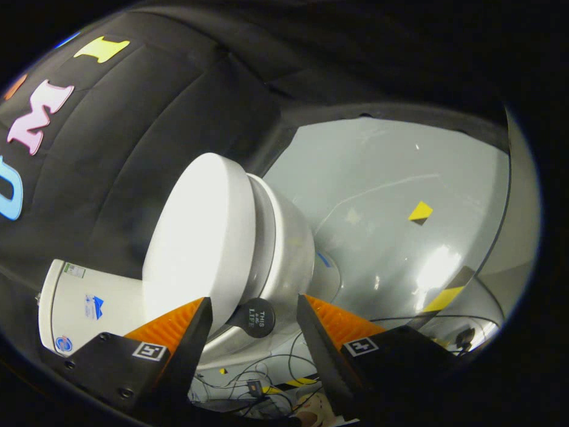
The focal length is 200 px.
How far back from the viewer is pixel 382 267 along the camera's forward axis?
0.383m

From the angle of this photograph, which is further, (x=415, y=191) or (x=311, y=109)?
(x=311, y=109)

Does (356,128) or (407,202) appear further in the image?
(356,128)

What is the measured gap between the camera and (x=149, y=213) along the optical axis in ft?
2.300

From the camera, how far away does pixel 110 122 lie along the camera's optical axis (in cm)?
43.9

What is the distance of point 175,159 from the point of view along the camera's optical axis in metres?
0.680

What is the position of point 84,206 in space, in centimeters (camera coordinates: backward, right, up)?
(-49.1, -78.5, 4.3)

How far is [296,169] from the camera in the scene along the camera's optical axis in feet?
2.452

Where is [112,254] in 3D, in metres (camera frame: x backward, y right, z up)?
(-0.638, -0.777, -0.213)

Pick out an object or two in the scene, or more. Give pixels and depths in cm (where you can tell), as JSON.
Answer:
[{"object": "tank", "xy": [88, 307]}, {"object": "grey floor", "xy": [382, 194], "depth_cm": 46.3}, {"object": "toilet lid", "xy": [200, 237]}, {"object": "white toilet", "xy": [286, 249]}]

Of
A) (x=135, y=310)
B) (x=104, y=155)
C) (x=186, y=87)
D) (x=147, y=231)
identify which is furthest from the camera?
(x=147, y=231)

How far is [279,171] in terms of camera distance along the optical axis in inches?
32.23

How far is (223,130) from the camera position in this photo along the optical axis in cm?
75.2

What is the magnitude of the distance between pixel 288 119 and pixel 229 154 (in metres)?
0.361

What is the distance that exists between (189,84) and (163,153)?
351 mm

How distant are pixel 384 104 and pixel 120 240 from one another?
1.239 m

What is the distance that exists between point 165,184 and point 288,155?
21.07 inches

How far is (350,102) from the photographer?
0.640 metres
